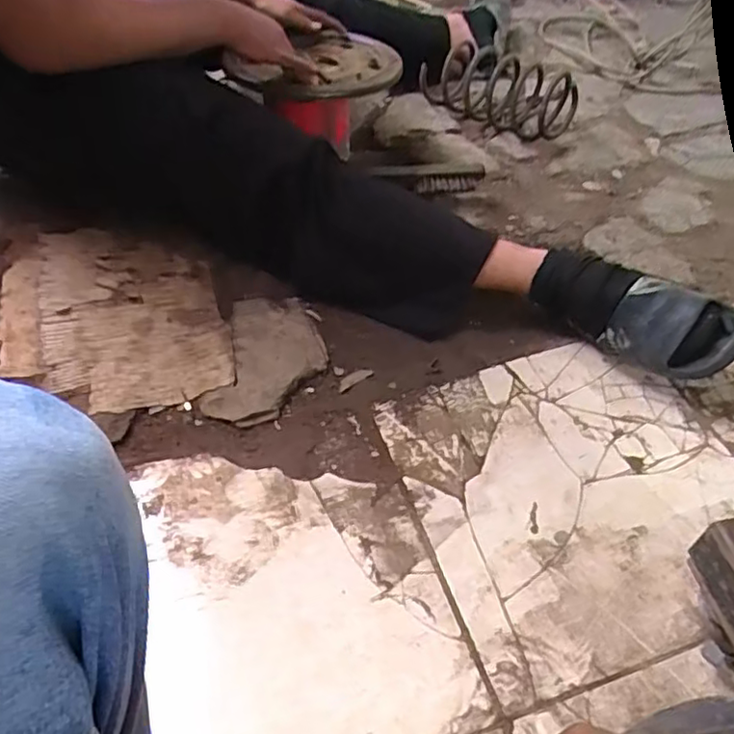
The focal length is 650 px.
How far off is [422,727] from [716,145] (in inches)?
43.51

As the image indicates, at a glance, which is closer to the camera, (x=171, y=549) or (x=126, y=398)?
(x=171, y=549)

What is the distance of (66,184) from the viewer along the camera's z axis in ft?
3.24

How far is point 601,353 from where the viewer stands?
0.88 metres

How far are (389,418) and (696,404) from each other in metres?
0.40

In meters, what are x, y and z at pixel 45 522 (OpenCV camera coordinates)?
(-0.102, 0.050, 0.206)

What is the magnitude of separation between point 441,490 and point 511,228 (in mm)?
486

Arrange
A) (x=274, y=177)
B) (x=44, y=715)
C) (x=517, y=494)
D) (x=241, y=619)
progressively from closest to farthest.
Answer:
(x=44, y=715) < (x=241, y=619) < (x=517, y=494) < (x=274, y=177)

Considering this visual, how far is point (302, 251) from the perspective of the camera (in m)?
1.01

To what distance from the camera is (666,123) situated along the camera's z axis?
1.24 metres

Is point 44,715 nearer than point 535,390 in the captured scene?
Yes

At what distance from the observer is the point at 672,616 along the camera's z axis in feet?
2.17

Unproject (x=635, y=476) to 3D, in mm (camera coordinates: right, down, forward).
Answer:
(319, 130, 768)

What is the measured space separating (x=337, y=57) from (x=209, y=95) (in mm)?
289

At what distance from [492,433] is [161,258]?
56.3 cm

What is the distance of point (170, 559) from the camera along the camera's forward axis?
0.71m

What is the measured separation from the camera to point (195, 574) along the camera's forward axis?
2.300ft

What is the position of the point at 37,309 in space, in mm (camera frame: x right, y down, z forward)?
(-464, -81, 909)

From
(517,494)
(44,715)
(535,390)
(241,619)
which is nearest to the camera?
(44,715)

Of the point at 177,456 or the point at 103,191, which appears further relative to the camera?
the point at 103,191

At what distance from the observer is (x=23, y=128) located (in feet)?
2.99

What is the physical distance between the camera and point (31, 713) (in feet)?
0.69

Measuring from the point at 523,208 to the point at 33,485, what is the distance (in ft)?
3.22
